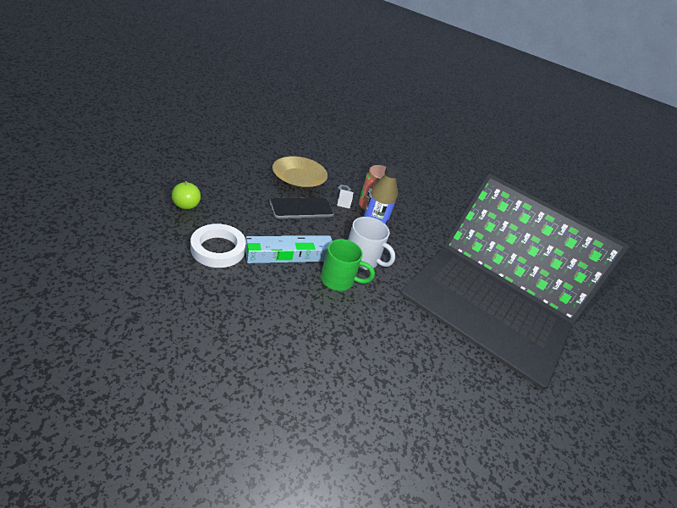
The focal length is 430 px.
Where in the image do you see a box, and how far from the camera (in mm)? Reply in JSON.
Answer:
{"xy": [286, 249], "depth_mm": 913}

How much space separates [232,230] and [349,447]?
1.653 ft

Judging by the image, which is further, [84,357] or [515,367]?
[515,367]

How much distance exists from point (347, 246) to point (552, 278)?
0.474m

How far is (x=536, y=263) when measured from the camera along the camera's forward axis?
99.4 cm

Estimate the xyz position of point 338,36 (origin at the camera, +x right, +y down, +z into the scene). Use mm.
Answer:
(-2, -1135, 2272)

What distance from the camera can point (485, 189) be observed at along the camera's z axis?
1.037 m

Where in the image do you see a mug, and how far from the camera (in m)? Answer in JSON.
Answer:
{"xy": [371, 246], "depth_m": 0.927}

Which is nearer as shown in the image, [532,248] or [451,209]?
[532,248]

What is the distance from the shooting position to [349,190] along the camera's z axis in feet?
3.829

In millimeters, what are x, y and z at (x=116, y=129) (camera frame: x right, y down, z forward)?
(-601, -338, 1176)

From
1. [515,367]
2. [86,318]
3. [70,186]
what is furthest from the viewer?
[70,186]

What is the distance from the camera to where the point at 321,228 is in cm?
104.8

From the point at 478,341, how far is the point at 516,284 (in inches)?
8.81

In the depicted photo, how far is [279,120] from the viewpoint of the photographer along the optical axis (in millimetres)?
1420

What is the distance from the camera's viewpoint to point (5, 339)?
0.672 m

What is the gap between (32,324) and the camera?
0.701 meters

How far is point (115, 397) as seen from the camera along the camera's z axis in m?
0.643

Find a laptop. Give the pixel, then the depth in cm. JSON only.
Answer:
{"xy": [515, 277], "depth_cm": 101.2}

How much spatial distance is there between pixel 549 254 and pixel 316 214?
1.800 ft
